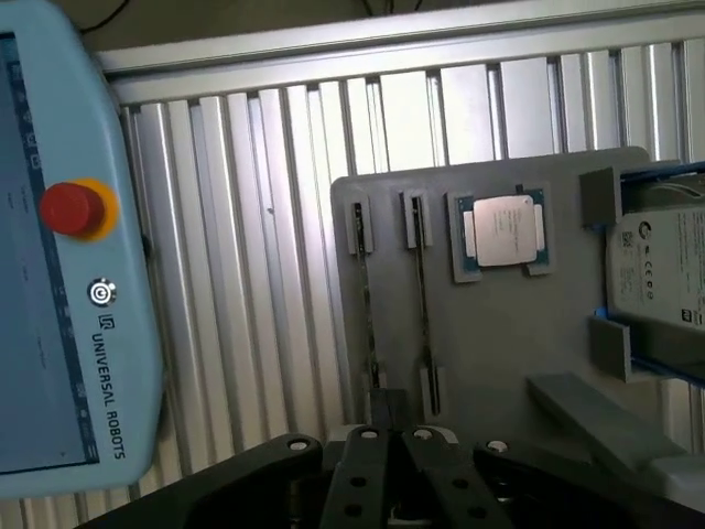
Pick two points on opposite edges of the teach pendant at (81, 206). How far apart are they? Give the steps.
Physical size: about 27.3 cm
Endpoints: (81, 43), (81, 490)
Apparent size = 490 - 43 = 447 px
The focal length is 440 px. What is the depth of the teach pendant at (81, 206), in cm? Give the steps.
Distance from the camera = focal length * physical size / apparent size = 440 * 27.3 / 447 = 26.9 cm
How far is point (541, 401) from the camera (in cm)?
27.2
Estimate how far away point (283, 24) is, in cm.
110.1
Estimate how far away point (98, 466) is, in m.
0.267
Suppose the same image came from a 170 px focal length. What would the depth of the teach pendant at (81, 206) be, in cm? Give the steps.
Distance from the camera = focal length * physical size / apparent size = 170 * 27.3 / 447 = 10.4 cm
